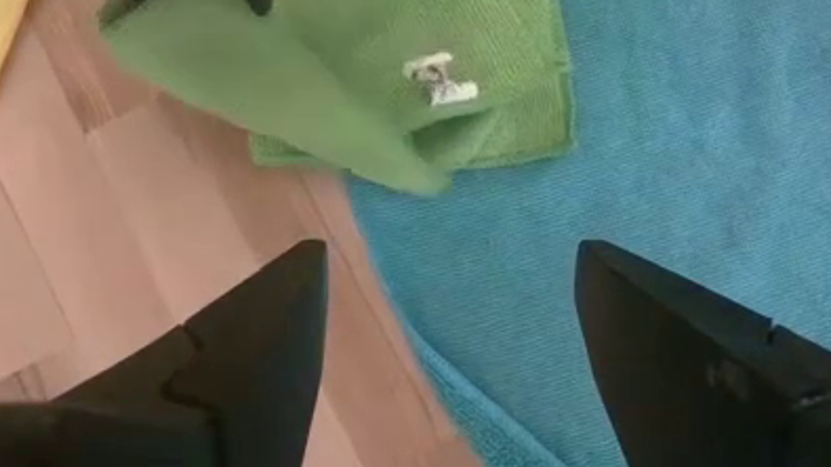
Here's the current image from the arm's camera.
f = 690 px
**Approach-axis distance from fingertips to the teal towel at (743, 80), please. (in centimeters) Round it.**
I'd say 19 cm.

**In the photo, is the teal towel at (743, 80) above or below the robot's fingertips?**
The teal towel at (743, 80) appears above the robot's fingertips in the photo.

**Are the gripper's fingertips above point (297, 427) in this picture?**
Yes.

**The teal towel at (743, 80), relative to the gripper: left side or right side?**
Pretty sure it's right.

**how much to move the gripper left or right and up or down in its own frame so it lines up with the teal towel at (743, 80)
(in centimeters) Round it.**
It's 14 cm to the right and 2 cm down in the gripper's frame.

